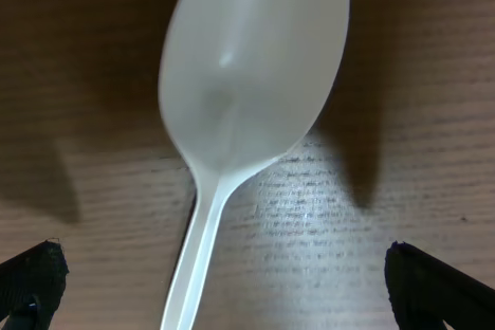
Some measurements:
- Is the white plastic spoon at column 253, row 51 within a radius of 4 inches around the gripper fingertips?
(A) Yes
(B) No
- (A) Yes
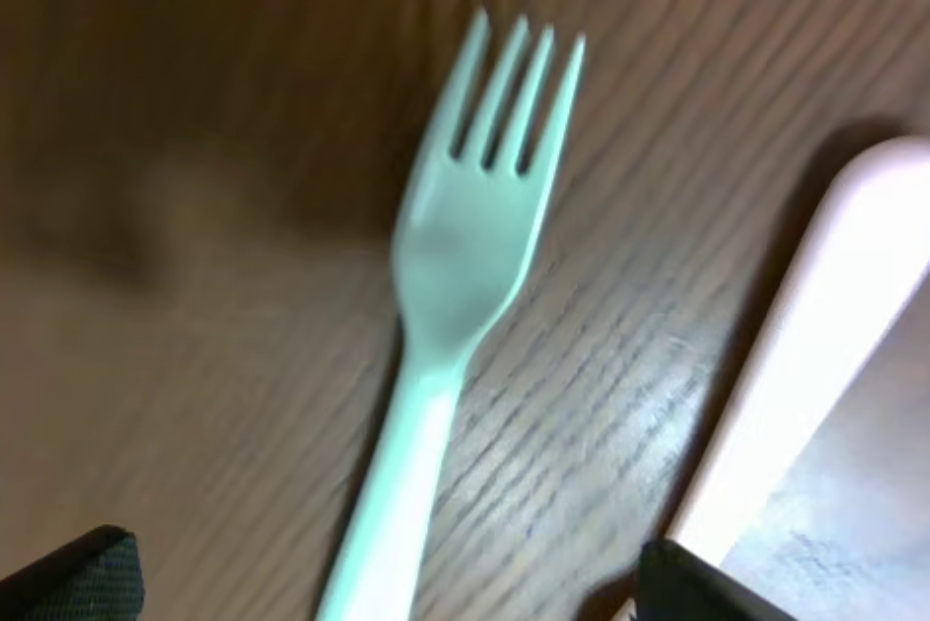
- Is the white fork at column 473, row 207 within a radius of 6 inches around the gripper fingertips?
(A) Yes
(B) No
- (A) Yes
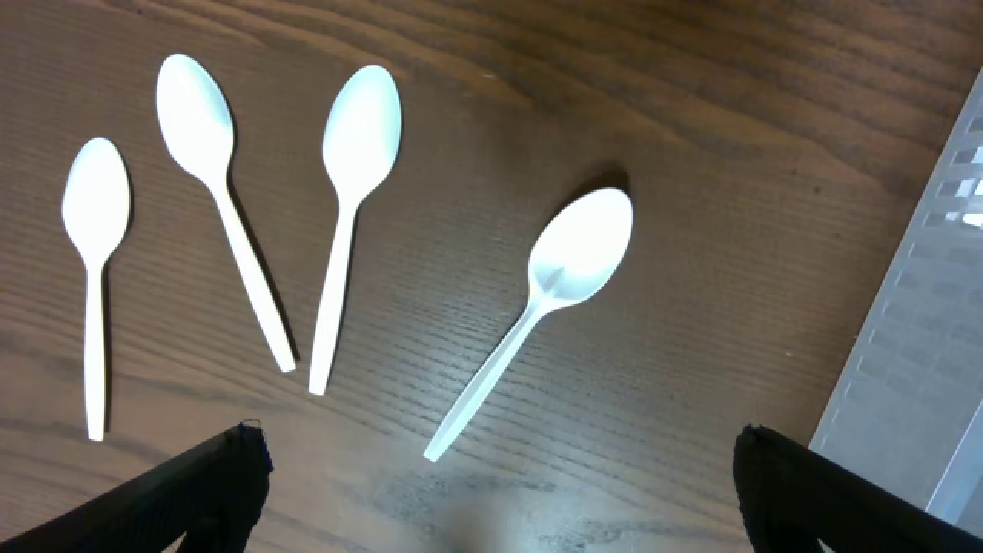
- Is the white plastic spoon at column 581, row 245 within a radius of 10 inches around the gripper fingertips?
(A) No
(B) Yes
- (B) Yes
